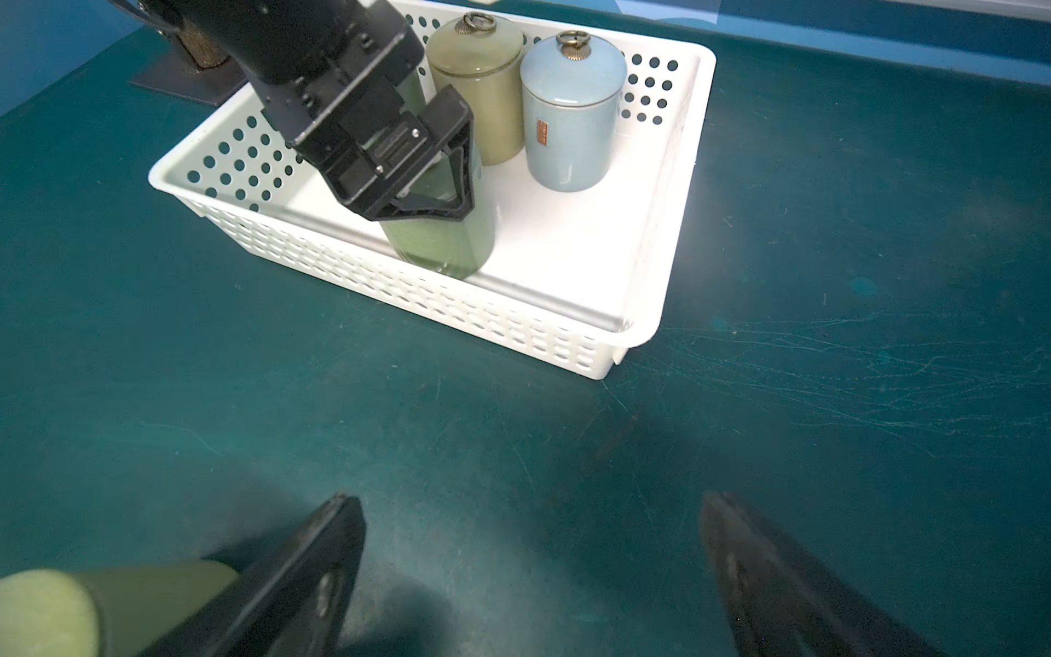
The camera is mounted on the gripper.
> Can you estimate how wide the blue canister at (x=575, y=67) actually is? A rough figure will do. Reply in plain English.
For the blue canister at (x=575, y=67), the width is 7 centimeters.
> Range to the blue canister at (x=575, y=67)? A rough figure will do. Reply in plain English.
Seen from the camera, the blue canister at (x=575, y=67) lies at a depth of 27 centimeters.
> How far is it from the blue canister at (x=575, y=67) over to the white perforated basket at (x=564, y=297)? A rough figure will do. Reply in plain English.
A string stretched from the blue canister at (x=575, y=67) to the white perforated basket at (x=564, y=297) would measure 16 centimeters.
